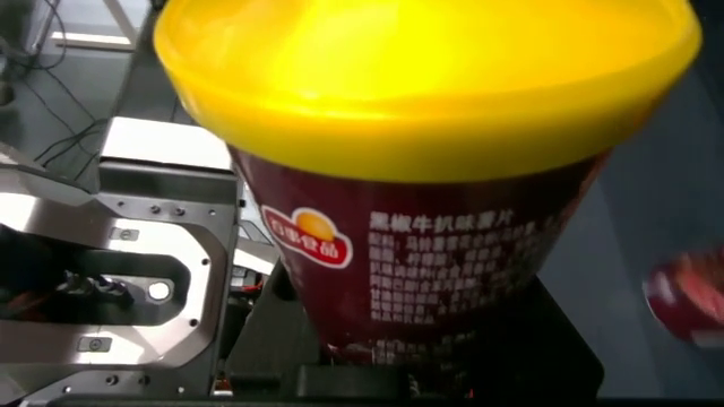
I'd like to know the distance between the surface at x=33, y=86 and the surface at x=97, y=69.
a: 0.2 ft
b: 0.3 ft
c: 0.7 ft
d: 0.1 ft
c
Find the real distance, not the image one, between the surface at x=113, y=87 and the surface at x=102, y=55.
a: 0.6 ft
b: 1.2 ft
a
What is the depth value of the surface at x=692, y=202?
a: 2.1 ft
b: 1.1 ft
b
